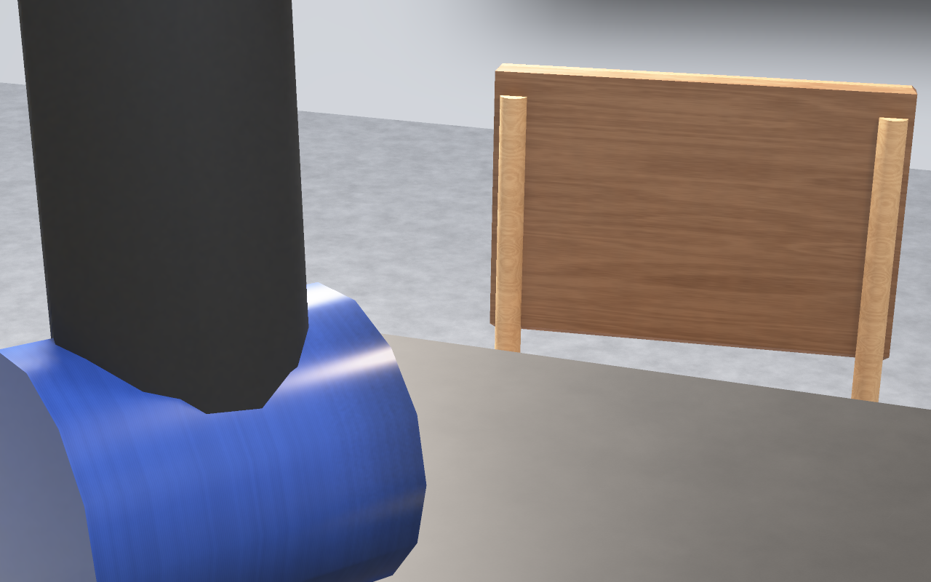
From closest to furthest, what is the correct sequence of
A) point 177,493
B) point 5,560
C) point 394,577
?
1. point 177,493
2. point 5,560
3. point 394,577

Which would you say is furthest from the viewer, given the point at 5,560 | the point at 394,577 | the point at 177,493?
the point at 394,577

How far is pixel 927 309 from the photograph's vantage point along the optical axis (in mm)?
3518

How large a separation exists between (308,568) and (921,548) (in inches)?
17.25

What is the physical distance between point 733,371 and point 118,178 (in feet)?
9.086

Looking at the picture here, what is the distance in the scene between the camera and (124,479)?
468 mm

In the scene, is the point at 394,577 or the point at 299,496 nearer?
the point at 299,496

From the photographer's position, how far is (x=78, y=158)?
18.50 inches

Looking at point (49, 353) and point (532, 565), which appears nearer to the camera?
point (49, 353)

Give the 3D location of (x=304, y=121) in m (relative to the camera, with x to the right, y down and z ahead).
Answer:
(-0.510, -0.536, 5.119)

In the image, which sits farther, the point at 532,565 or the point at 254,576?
the point at 532,565

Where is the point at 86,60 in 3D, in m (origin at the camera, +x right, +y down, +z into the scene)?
(-0.108, -0.066, 0.460)

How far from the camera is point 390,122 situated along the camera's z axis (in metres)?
5.127

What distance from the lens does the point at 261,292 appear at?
49.1 cm

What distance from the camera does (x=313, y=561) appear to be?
513 millimetres

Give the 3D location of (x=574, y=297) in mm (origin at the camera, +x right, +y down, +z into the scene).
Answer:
(116, 7, 1717)

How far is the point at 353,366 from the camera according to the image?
1.706ft

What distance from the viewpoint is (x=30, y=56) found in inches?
18.66

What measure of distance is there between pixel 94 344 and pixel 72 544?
60 mm

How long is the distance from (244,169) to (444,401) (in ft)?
1.811

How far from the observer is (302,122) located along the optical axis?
5.109 metres

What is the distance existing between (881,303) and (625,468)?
790 millimetres
